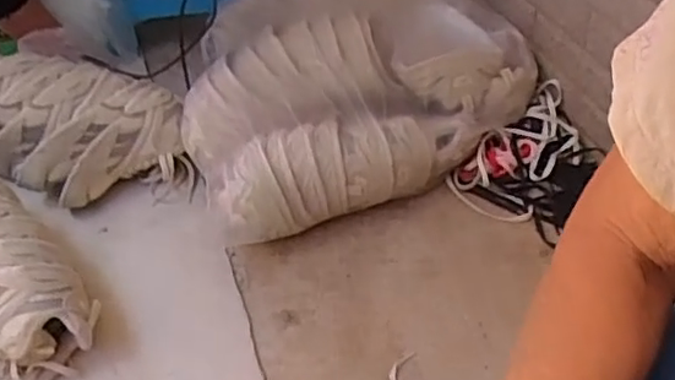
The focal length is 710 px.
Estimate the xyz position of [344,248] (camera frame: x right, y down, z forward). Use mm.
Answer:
(13, 81, 991)

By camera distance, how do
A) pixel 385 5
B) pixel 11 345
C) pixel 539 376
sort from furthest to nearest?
pixel 385 5 → pixel 11 345 → pixel 539 376

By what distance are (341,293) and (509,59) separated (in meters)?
0.46

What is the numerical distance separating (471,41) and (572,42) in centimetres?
16.4

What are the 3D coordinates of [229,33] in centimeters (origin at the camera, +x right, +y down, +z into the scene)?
(-17.6, -26.1, 121.5)

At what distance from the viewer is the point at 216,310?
0.94m

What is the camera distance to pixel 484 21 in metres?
1.13

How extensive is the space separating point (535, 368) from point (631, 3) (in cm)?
70.2

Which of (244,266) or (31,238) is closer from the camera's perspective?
(31,238)

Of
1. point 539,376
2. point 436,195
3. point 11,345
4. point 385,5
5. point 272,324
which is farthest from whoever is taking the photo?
point 385,5

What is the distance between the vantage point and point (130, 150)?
1.06m

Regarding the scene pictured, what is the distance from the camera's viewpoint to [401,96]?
3.435 ft

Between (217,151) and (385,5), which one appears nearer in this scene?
(217,151)

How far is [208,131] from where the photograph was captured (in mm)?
1004

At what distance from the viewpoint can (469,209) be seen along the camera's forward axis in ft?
3.30

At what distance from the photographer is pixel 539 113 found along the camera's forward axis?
109.1 cm

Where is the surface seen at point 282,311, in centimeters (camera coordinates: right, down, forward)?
(-6.9, 15.8, 93.1)

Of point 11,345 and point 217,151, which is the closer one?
point 11,345

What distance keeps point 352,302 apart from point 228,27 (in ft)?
1.78

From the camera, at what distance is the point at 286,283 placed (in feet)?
3.15

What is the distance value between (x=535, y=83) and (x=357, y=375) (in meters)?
0.54

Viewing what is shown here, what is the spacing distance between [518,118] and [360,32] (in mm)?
291

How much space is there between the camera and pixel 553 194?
1.00 m
